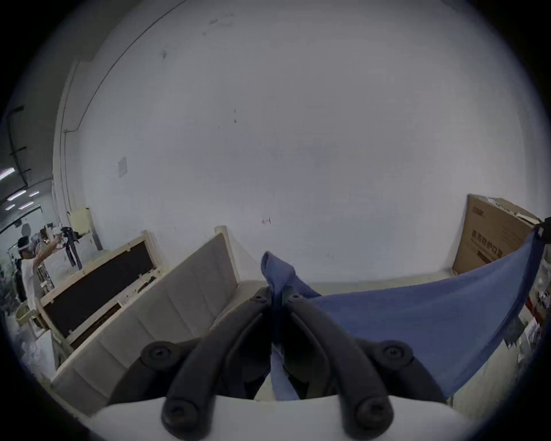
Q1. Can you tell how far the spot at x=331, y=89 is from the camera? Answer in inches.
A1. 22.2 inches.

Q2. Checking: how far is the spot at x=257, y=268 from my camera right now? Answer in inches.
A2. 39.0 inches.

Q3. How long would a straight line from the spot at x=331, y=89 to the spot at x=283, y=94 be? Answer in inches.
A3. 9.0 inches.

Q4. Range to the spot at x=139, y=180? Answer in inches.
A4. 41.1 inches.

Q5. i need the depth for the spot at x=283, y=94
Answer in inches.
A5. 24.6 inches.

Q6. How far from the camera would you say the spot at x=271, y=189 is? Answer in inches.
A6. 31.7 inches.

